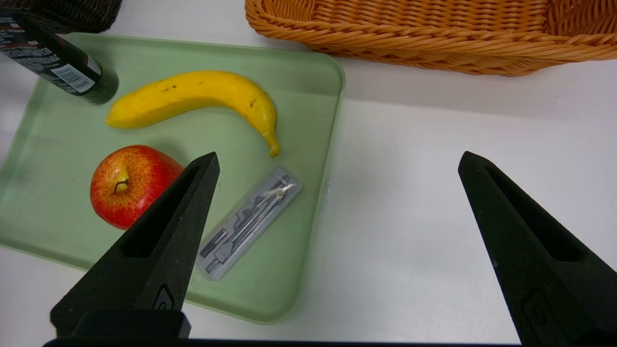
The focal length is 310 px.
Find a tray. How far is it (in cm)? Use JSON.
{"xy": [52, 228], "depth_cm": 34.9}
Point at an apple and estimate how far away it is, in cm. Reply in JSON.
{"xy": [138, 170], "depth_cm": 26.7}
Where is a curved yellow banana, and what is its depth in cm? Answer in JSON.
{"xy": [198, 89], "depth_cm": 31.4}
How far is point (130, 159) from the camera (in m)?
0.271
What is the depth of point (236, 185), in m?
0.319
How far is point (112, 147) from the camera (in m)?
0.359
